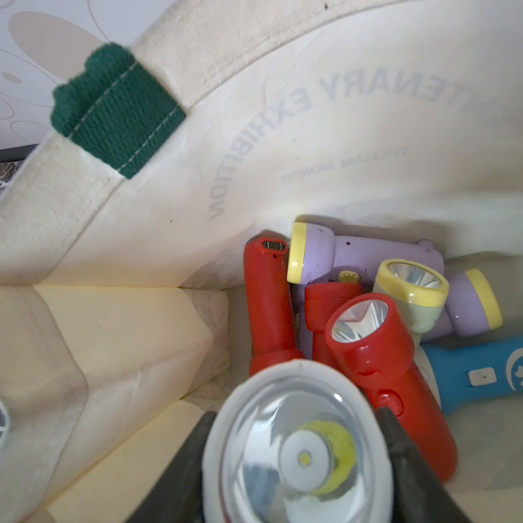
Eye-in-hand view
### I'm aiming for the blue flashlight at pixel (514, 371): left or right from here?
right

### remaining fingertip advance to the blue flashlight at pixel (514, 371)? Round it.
0.09 m

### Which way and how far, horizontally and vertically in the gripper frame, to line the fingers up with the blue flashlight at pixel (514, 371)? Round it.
0.15 m to the right; 0.07 m down

